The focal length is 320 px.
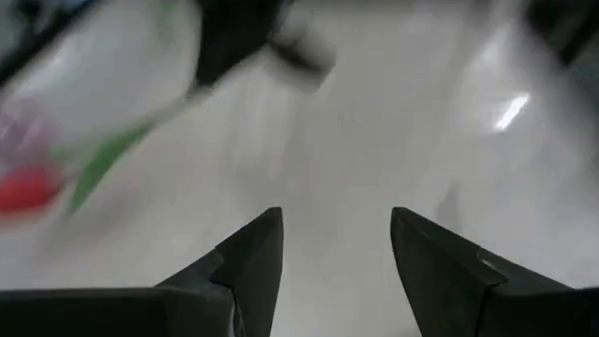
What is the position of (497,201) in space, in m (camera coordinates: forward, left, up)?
(0.285, -0.179, -0.030)

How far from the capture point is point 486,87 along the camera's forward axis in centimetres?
39.4

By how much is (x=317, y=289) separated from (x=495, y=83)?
0.35 m

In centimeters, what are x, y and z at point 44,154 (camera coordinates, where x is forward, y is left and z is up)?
(34.2, 26.8, 1.5)

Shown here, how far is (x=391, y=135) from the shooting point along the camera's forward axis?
34.5cm

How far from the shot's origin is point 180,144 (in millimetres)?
347

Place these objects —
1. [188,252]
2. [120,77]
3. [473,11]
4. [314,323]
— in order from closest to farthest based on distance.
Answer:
[314,323] → [188,252] → [120,77] → [473,11]

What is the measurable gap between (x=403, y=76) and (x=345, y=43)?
0.11 m

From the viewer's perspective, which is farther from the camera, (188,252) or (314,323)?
(188,252)

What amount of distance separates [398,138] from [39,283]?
34.1 centimetres

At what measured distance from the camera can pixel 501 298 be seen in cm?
5.3

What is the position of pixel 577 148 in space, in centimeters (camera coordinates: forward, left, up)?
(32.4, -28.8, 2.1)

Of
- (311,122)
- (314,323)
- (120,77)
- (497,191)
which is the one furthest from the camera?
(120,77)

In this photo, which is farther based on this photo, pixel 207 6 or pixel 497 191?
pixel 497 191

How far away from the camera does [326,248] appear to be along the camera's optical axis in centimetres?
26.2

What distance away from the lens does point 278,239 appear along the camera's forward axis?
94 millimetres

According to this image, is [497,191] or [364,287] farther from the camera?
[497,191]

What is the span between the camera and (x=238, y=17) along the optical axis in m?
0.23

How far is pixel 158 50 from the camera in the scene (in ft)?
1.54

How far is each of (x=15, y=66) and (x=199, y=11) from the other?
367 millimetres

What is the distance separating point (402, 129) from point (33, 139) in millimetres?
404

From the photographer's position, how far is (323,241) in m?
0.27

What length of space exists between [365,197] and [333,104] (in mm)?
137
